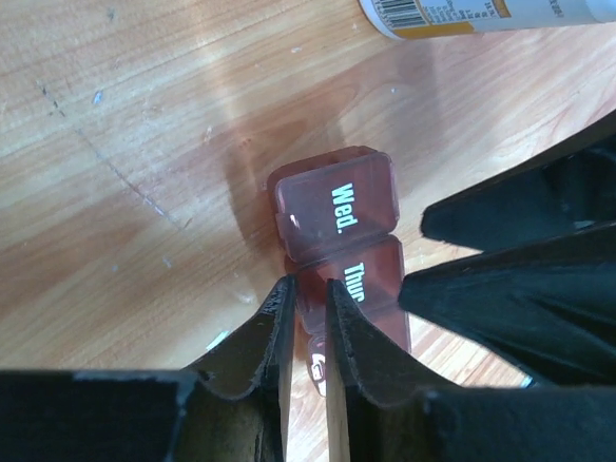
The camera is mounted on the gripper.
The depth offset of the spot at pixel <429, 365> relative to the bottle at pixel <491, 3> is 4.7 inches.
The depth offset of the counter at pixel <69, 134> relative to the spot at pixel <237, 377> is 1.5 inches.
The depth offset of the containers at pixel <338, 203> relative to the spot at pixel <58, 233> is 1.0 inches.
The depth offset of the spot at pixel <364, 380> relative to the spot at pixel <16, 455> is 1.6 inches.
The camera sees the spot at pixel <130, 358> at a depth of 5.3 inches.
The scene depth at the spot at pixel <507, 329> is 5.4 inches.
